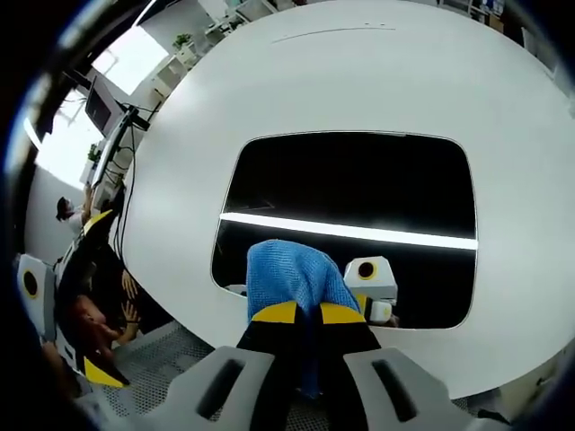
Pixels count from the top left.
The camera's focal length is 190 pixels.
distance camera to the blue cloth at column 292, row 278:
11 cm
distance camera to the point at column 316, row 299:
10 cm
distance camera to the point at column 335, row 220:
14 cm
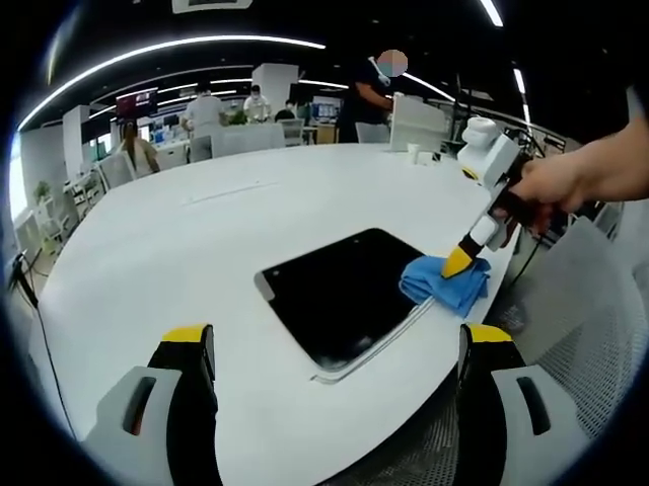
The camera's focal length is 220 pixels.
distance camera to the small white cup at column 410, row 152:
107 cm
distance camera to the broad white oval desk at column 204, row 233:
35 cm
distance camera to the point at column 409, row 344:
19 cm
